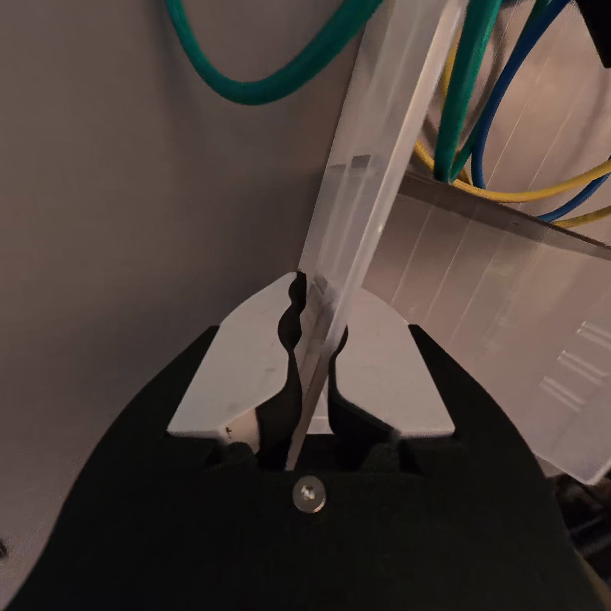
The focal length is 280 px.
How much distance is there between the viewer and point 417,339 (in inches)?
3.45

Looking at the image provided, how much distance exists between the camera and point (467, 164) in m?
0.172

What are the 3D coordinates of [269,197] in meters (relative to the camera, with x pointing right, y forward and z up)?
(-0.020, 0.158, 0.060)

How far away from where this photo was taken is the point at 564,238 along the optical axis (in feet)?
0.638

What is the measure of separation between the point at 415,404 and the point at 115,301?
168mm

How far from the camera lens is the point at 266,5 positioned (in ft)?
0.404

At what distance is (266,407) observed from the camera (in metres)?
0.070

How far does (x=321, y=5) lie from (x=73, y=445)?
0.294 metres

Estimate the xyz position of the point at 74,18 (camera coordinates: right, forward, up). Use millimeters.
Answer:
(-92, 114, 115)

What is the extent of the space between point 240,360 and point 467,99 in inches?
3.87

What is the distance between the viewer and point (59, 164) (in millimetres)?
134

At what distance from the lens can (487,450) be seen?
0.194 ft

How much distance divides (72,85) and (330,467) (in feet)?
0.944

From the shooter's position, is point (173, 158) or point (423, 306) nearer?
point (173, 158)

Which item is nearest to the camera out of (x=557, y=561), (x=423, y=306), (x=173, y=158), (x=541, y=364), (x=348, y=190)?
(x=557, y=561)

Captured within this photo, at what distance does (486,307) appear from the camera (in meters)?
0.224

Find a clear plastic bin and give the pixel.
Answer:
(378, 163)
